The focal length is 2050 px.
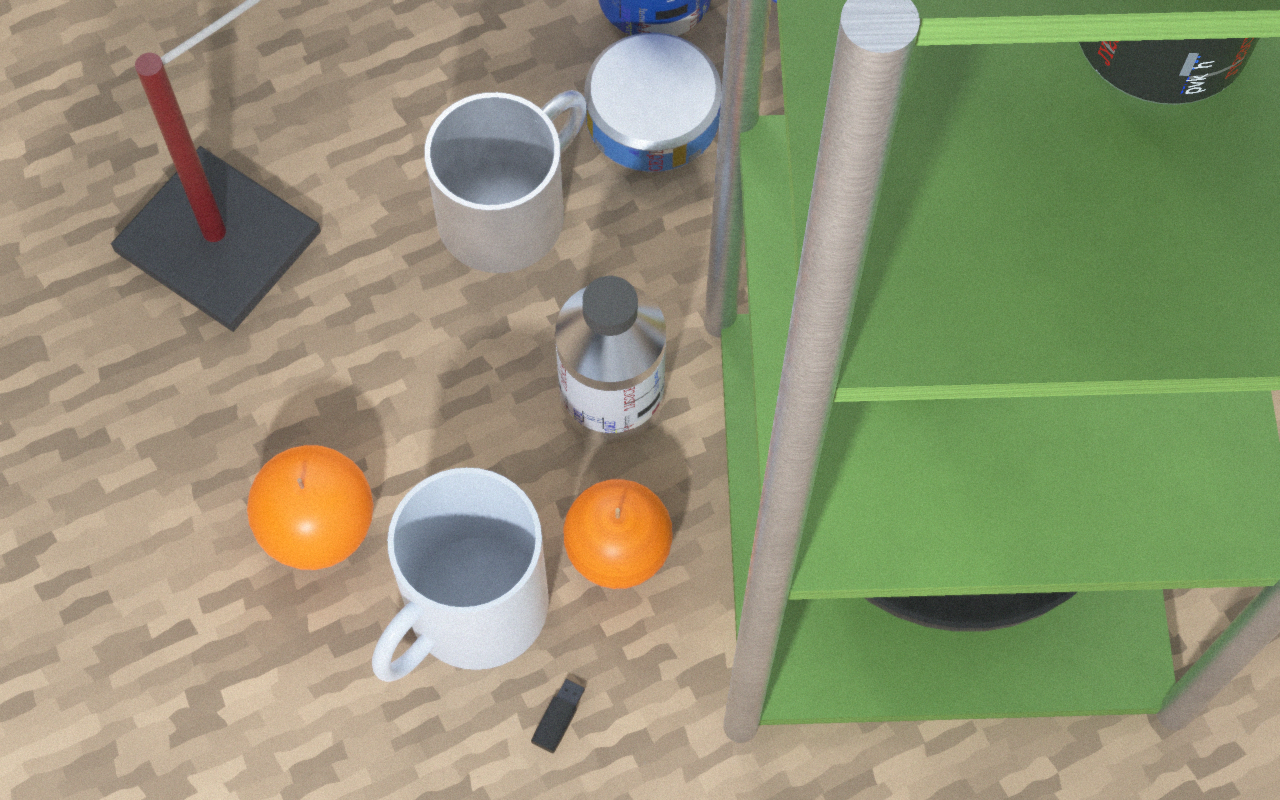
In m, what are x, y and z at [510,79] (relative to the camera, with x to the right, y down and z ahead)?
(-0.083, -0.204, 1.304)

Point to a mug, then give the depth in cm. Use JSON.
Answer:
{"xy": [464, 564], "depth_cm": 117.0}

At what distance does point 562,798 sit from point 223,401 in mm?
313

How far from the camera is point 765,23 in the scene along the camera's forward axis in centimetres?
93.3

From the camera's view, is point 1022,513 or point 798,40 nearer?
point 798,40

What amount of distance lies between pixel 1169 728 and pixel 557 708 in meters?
0.340

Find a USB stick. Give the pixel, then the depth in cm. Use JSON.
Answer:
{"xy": [558, 717], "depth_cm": 113.1}

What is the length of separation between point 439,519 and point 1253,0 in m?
0.699

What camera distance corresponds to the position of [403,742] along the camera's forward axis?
1.133m

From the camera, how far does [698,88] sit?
1262 mm

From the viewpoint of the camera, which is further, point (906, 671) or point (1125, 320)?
point (906, 671)

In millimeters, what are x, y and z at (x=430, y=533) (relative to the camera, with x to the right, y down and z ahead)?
(-117, 75, 1142)

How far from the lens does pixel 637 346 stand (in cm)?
111.9

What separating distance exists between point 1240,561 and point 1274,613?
3.9 cm

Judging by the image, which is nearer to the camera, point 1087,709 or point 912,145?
point 912,145

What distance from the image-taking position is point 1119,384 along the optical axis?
71.7cm

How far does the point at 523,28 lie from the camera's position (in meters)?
1.320

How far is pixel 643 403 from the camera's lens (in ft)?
3.829

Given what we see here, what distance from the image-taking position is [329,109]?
129.5 cm
